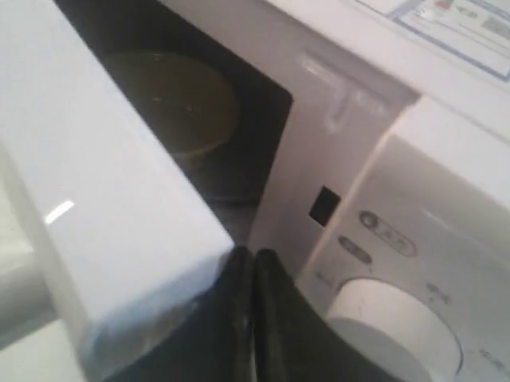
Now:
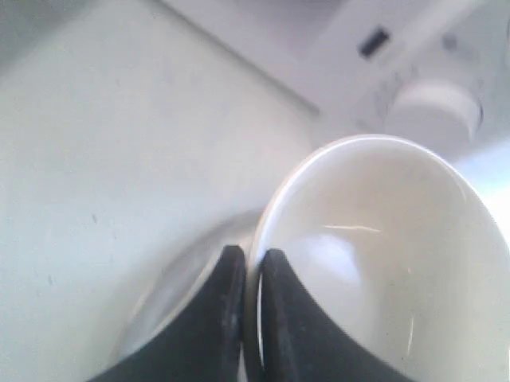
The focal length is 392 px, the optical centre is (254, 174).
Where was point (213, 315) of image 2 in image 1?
on the gripper
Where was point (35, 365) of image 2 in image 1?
out of view
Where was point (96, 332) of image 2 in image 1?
out of view
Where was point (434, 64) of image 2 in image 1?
hidden
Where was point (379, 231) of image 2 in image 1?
out of view
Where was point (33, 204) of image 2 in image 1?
out of view
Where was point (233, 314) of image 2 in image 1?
on the gripper
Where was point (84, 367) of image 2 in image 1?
out of view
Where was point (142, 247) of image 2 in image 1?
out of view
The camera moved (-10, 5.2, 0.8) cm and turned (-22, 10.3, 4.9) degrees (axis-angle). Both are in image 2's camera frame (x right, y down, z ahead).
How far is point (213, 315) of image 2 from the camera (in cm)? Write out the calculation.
Match in image 1: it moves with the camera, so can't triangulate
Depth ~ 7.9 cm
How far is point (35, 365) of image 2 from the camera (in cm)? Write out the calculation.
Match in image 1: out of view, so can't triangulate
Depth ~ 20.5 cm
